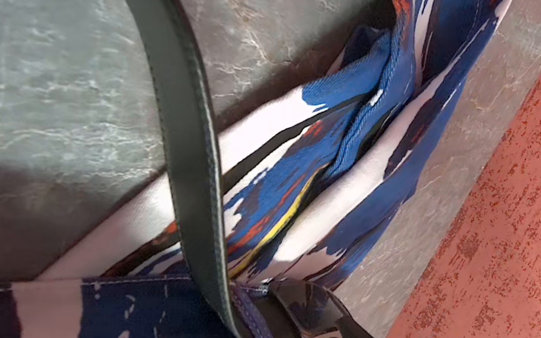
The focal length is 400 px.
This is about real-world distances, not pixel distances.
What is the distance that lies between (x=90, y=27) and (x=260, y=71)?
72 mm

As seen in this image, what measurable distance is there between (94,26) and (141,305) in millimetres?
112

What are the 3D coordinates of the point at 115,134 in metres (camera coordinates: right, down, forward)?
(-0.053, -0.012, 0.159)

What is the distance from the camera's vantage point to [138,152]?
169mm

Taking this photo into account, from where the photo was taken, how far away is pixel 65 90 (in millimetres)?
140

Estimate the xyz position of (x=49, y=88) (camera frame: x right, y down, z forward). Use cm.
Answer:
(-6.4, -2.3, 13.7)

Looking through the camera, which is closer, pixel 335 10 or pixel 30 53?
pixel 30 53

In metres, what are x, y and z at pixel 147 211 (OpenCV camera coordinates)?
(-0.049, 0.016, 0.187)

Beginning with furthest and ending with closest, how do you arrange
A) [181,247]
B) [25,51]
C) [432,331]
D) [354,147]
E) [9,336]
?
[432,331] → [354,147] → [181,247] → [9,336] → [25,51]

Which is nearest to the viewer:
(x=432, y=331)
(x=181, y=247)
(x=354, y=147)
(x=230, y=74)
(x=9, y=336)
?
(x=9, y=336)

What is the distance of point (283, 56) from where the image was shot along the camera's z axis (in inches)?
7.45

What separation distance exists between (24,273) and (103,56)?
79 mm

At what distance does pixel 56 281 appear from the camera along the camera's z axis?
0.579 feet

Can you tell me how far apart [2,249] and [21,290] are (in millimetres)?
17

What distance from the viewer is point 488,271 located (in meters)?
0.609

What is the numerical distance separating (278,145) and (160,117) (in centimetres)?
6.3

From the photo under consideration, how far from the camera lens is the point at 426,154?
27.0 centimetres

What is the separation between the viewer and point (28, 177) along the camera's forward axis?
0.149 meters

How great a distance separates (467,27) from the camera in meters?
0.250

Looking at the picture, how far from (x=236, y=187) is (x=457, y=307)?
0.577 metres

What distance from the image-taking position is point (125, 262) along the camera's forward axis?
0.195 m

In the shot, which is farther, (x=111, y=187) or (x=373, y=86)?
(x=373, y=86)

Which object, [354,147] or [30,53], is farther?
[354,147]
